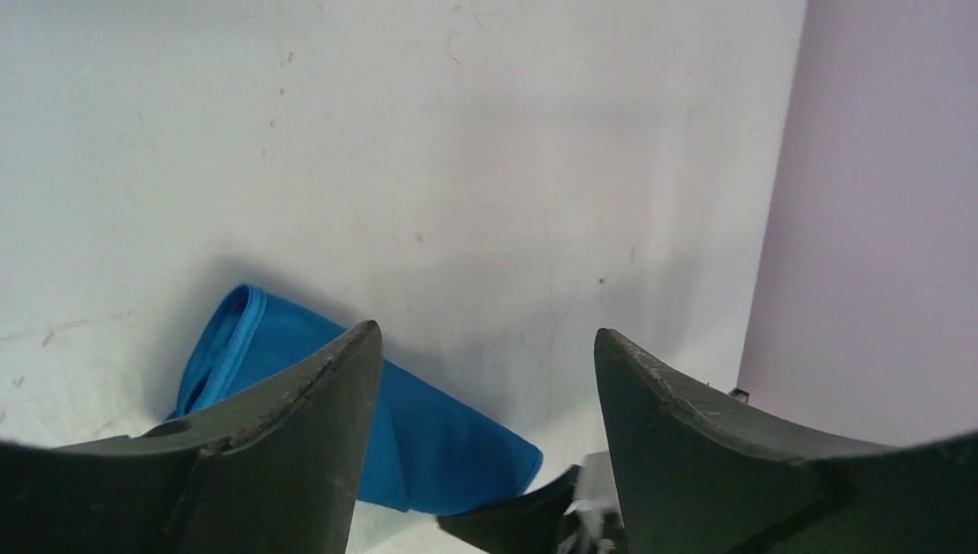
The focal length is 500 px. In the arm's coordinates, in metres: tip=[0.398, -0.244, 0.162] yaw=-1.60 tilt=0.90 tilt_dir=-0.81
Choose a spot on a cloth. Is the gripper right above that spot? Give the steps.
Cloth: pixel (450, 462)
Spot straight below the gripper: (296, 251)
Error right in the image ≈ 0.079 m
Error up in the image ≈ -0.157 m
Image right, in the arm's axes = (cos(yaw), sin(yaw)) = (cos(-1.60), sin(-1.60)) = (-0.029, -1.000)
Image up, in the arm's axes = (-sin(yaw), cos(yaw)) = (1.000, -0.029)
Move = error right * image right + error up * image up = 0.079 * (-0.029, -1.000) + (-0.157) * (1.000, -0.029) = (-0.159, -0.074) m
New position = tip + move = (0.398, -0.244) + (-0.159, -0.074) = (0.239, -0.318) m
Distance to move = sqrt((-0.159)^2 + (-0.074)^2) = 0.175 m
Lined up (within 0.02 m)? 0.175 >= 0.02, so no
